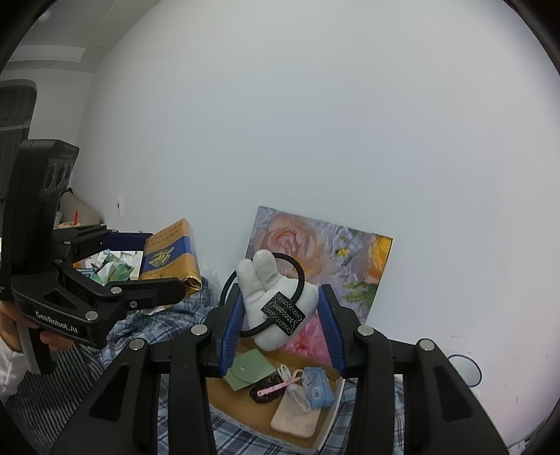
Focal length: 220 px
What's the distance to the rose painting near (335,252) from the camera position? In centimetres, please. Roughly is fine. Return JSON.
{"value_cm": 41}

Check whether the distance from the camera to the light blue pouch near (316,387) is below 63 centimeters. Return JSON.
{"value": true}

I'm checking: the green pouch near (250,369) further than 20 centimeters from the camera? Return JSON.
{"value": true}

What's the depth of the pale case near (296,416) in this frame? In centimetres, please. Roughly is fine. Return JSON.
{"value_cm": 26}

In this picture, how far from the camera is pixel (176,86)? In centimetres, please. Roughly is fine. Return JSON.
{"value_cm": 59}

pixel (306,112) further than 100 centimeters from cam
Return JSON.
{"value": false}

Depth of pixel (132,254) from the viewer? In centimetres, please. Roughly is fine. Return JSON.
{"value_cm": 55}

